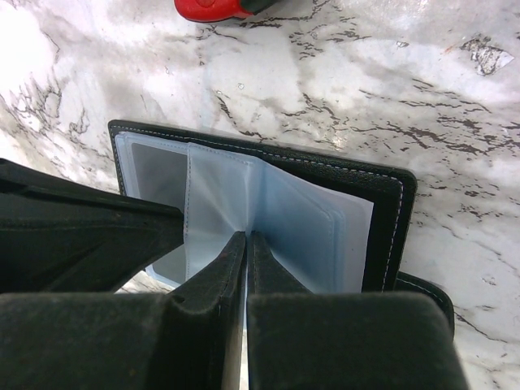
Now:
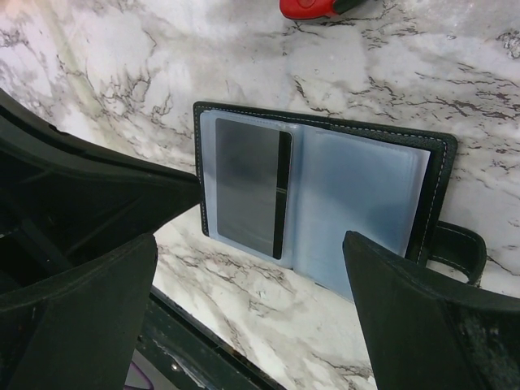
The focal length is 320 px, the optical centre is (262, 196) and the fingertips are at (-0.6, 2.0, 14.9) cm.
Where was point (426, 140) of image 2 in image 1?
[379, 177]
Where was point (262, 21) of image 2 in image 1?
[171, 21]
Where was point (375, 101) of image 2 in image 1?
[314, 125]
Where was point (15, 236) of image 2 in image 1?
out of view
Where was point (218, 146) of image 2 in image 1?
[139, 175]
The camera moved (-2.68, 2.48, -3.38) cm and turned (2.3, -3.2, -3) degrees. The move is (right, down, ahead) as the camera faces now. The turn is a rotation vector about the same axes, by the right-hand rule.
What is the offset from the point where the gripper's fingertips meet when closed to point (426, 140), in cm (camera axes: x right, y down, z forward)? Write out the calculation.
Match in image 1: (379, 177)
Lens distortion: small
Without the rotation = (379, 177) rotated by (-2.3, 3.2, 3) degrees = (400, 196)
Shift in y = 196 - 140 = 56 px
Pixels from centre = 196 - 196 = 0 px
Depth = (focal length * move down - pixels from centre * move ahead) / shift = (320 * 2.48 - 0 * (-3.38)) / 56 = (793.6 - 0) / 56 = 793.6 / 56 = 14.2 cm
Right of the camera = (x - centre x) * depth / focal length = (426 - 262) * 14.2 / 320 = 7.3 cm
Down from the camera = (y - centre y) * depth / focal length = (140 - 196) * 14.2 / 320 = -2.5 cm
Offset = (right, down, depth) - fingertips = (7.3, -2.5, 14.2) - (-0.6, 2.0, 14.9) = (7.9, -4.5, -0.7) cm
Between the fingers? no
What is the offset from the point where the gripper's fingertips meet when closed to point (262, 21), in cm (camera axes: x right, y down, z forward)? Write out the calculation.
Match in image 1: (171, 21)
Lens distortion: small
Without the rotation = (171, 21) rotated by (-2.3, 3.2, 3) degrees = (200, 36)
Shift in x = 200 - 262 = -62 px
Pixels from centre = 200 - 262 = -62 px
Depth = (focal length * move right - pixels from centre * move ahead) / shift = (320 * (-2.68) - (-62) * (-3.38)) / (-62) = (-857.6 - 209.56) / (-62) = -1067.16 / (-62) = 17.2 cm
Right of the camera = (x - centre x) * depth / focal length = (262 - 262) * 17.2 / 320 = 0.0 cm
Down from the camera = (y - centre y) * depth / focal length = (21 - 196) * 17.2 / 320 = -9.4 cm
Offset = (right, down, depth) - fingertips = (0.0, -9.4, 17.2) - (-0.6, 2.0, 14.9) = (0.6, -11.4, 2.3) cm
Between the fingers? no
